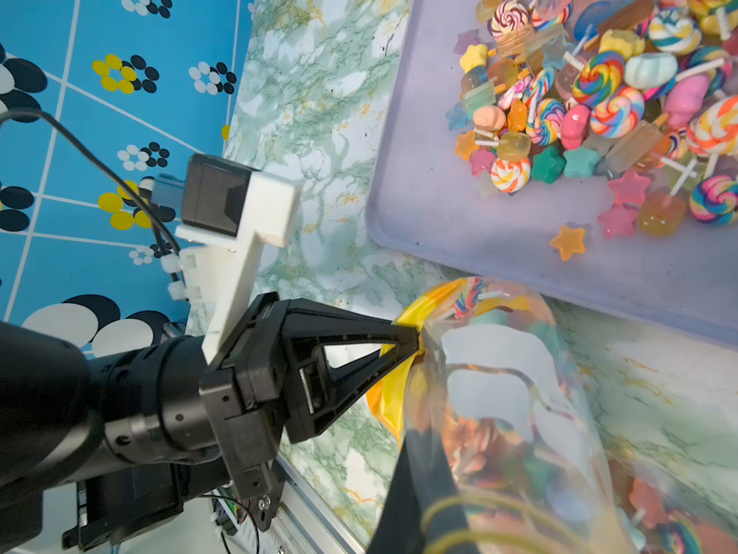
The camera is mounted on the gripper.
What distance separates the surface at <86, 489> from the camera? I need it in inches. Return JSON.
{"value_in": 12.6}
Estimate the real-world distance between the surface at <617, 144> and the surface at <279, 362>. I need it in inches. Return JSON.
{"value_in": 8.8}
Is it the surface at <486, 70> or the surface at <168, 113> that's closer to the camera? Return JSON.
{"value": "surface at <486, 70>"}
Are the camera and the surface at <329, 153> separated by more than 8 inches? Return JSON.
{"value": true}
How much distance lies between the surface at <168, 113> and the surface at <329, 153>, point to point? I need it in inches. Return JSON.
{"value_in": 13.8}
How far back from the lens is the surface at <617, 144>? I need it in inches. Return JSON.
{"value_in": 6.5}
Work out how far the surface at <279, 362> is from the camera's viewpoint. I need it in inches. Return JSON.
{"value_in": 6.2}
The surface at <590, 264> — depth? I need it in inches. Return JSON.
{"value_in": 7.3}
